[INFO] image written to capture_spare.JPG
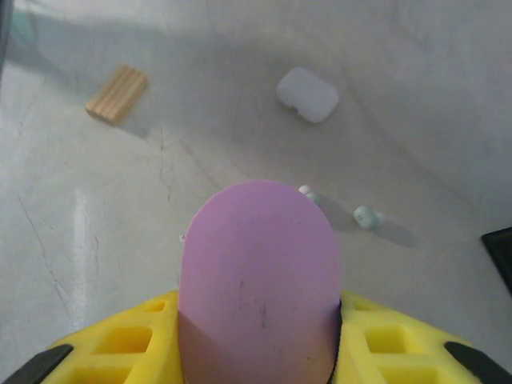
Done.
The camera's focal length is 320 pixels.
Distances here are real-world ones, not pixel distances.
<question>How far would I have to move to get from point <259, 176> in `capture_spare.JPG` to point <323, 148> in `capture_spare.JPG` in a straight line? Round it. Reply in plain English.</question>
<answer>The segment joining point <259, 176> in `capture_spare.JPG` and point <323, 148> in `capture_spare.JPG` has a length of 7 cm.</answer>
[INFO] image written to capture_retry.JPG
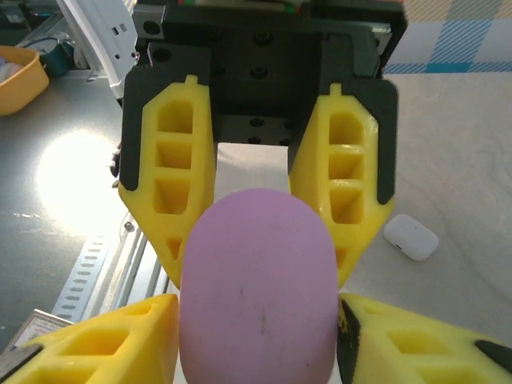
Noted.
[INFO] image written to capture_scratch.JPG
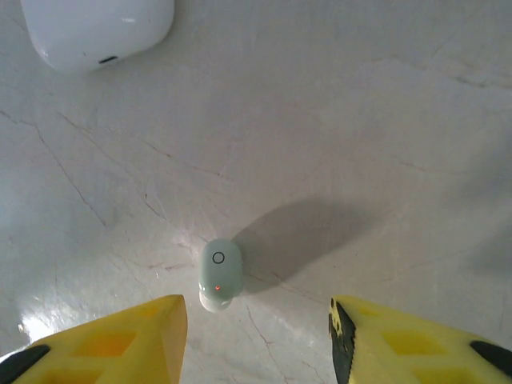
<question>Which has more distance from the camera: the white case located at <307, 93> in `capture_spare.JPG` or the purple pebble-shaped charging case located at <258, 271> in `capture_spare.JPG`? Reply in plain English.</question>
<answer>From the camera's viewpoint, the farther of the purple pebble-shaped charging case located at <258, 271> in `capture_spare.JPG` and the white case located at <307, 93> in `capture_spare.JPG` is the white case.</answer>
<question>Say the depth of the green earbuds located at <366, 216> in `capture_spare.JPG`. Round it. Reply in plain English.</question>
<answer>From where the picture was taken, the green earbuds located at <366, 216> in `capture_spare.JPG` is about 27 cm away.</answer>
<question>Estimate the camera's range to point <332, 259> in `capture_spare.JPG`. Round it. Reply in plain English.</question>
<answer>The camera's distance to point <332, 259> in `capture_spare.JPG` comes out to 8 cm.</answer>
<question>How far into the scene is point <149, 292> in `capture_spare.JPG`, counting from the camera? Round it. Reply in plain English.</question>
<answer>Point <149, 292> in `capture_spare.JPG` is at a depth of 25 cm.</answer>
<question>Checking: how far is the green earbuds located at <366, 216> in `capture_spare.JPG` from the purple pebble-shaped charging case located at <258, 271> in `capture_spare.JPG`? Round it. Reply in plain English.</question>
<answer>The straight-line distance between the green earbuds located at <366, 216> in `capture_spare.JPG` and the purple pebble-shaped charging case located at <258, 271> in `capture_spare.JPG` is 22 cm.</answer>
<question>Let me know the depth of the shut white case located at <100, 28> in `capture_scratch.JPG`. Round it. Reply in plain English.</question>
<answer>From the lens, the shut white case located at <100, 28> in `capture_scratch.JPG` is about 11 cm away.</answer>
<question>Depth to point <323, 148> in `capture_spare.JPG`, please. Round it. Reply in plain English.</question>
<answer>Looking through the camera, point <323, 148> in `capture_spare.JPG` is about 31 cm away.</answer>
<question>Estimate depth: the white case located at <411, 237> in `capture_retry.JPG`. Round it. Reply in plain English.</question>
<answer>The white case located at <411, 237> in `capture_retry.JPG` is at a depth of 38 cm.</answer>
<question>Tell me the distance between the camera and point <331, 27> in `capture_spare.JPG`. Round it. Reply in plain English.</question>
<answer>The camera is separated from point <331, 27> in `capture_spare.JPG` by 37 cm.</answer>
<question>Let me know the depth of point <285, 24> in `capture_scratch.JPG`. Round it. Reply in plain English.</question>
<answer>Judging by eye, point <285, 24> in `capture_scratch.JPG` is 10 cm from the camera.</answer>
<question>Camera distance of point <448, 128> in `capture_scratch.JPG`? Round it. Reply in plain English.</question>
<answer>Judging by eye, point <448, 128> in `capture_scratch.JPG` is 9 cm from the camera.</answer>
